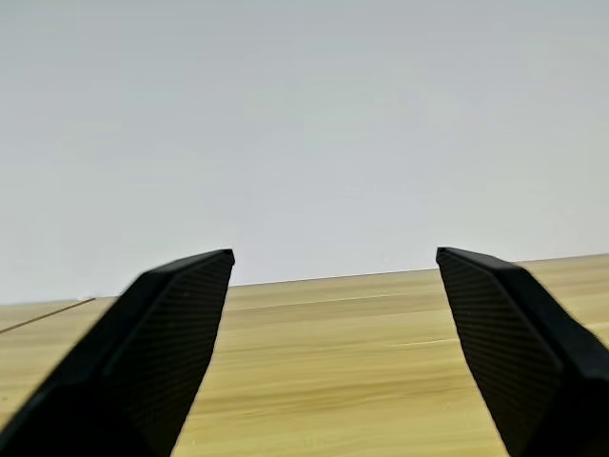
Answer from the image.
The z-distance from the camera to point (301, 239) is 63.7 centimeters.
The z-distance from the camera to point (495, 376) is 6.9 centimeters.
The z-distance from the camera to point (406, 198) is 61.6 centimeters.
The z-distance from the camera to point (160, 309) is 6.0 centimeters.
